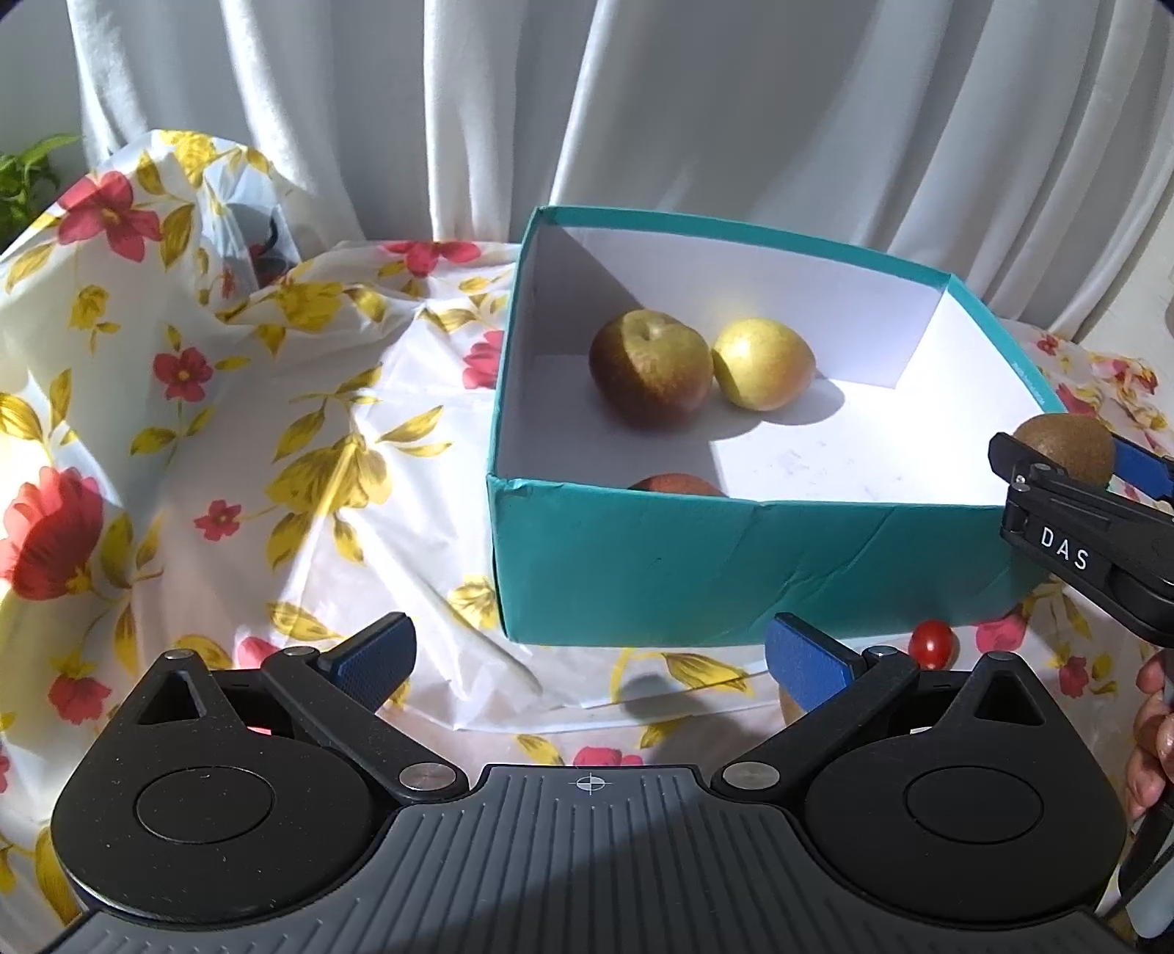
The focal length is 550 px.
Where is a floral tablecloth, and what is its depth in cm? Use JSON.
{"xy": [221, 441], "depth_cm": 29.3}
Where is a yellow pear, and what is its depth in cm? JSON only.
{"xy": [764, 364], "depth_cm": 30.8}
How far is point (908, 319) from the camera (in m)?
0.330
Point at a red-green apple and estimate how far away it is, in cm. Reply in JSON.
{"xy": [650, 375], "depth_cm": 28.2}
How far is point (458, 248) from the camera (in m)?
0.426
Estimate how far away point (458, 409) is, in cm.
32.3
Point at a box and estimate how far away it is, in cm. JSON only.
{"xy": [734, 566], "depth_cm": 18.0}
